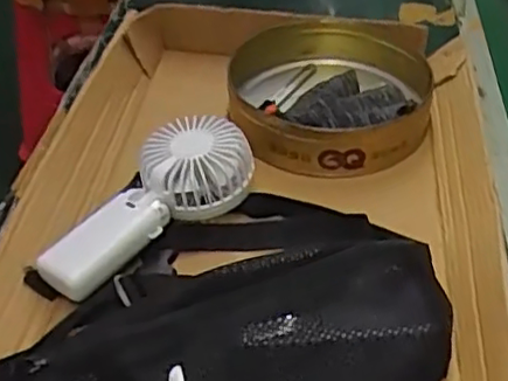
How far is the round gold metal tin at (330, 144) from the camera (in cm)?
67.9
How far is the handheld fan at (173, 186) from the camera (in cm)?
53.3
